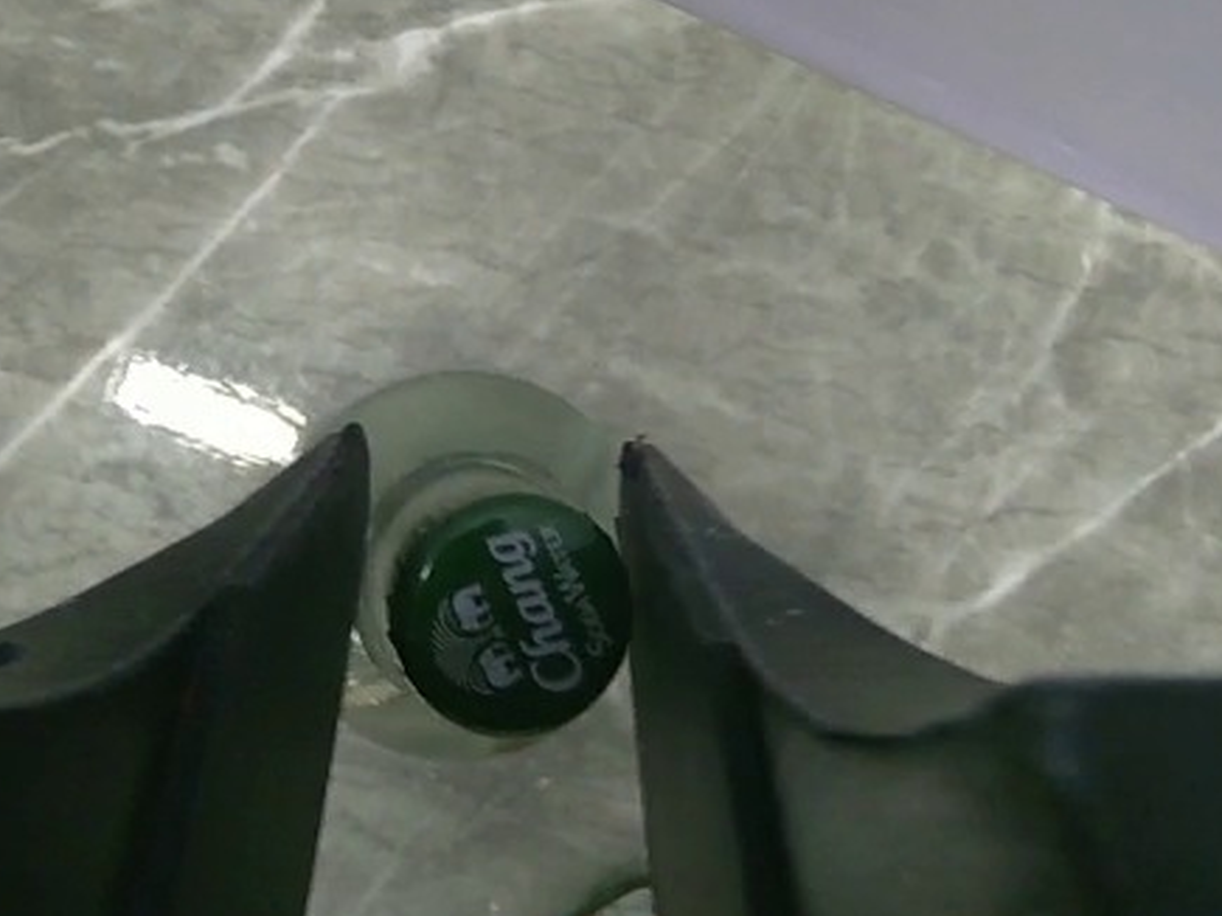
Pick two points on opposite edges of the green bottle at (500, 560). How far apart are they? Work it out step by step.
True size ≈ 3.0 cm
Edge pixels: (365, 573), (617, 550)
Size in the image = √((617 − 365)² + (573 − 550)²) = 253 px
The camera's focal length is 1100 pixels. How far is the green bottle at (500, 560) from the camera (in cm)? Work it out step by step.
Distance from the camera = focal length × true size / size in the image = 1100 × 3.0 / 253 = 13.0 cm
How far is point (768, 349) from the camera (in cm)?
30.6
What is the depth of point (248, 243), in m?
0.285
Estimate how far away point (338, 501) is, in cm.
12.4
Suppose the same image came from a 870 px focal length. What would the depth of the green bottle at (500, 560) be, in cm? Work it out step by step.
Distance from the camera = focal length × true size / size in the image = 870 × 3.0 / 253 = 10.3 cm
